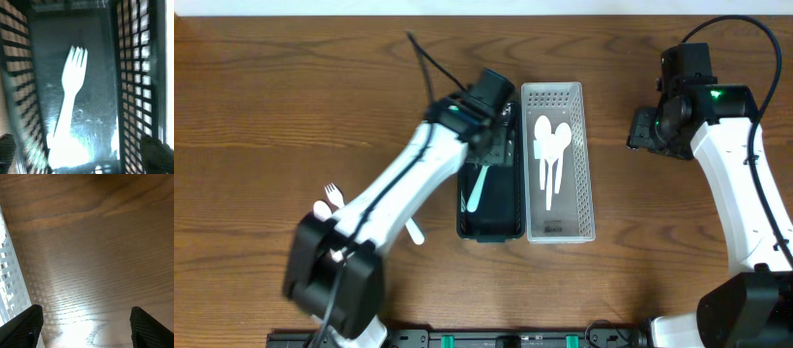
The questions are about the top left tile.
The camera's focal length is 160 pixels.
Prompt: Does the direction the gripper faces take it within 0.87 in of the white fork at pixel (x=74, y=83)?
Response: Yes.

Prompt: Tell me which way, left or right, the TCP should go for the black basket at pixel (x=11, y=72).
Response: Left.

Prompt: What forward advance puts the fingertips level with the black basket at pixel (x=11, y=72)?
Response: Roughly 4.9 cm.

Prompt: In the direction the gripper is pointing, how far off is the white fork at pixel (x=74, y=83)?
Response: Roughly 11.2 cm.

